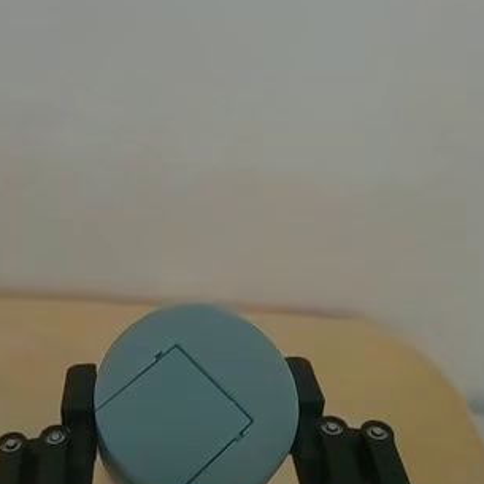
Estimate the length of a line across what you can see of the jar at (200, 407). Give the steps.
Real size ≈ 4.9 cm
Edges: (94, 407), (297, 407)
Size in the image = 297 − 94 = 203 px
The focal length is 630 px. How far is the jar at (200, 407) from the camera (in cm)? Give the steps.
Distance from the camera = focal length × real size / size in the image = 630 × 4.9 / 203 = 15.2 cm
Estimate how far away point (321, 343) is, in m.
0.343
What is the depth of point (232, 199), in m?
0.288
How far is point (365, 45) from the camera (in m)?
0.237
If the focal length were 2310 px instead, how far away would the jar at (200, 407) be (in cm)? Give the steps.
Distance from the camera = focal length × real size / size in the image = 2310 × 4.9 / 203 = 55.8 cm
